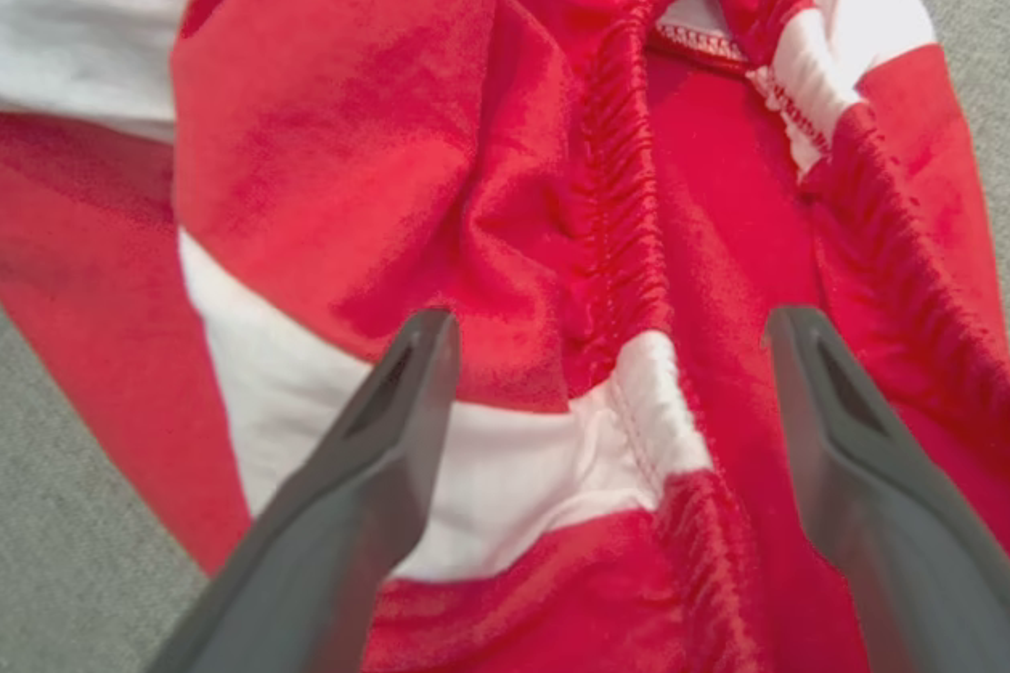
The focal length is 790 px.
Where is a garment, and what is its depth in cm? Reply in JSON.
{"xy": [390, 61], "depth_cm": 11.5}
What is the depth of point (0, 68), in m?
0.132
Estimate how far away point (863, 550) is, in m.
0.074
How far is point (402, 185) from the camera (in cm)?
11.4
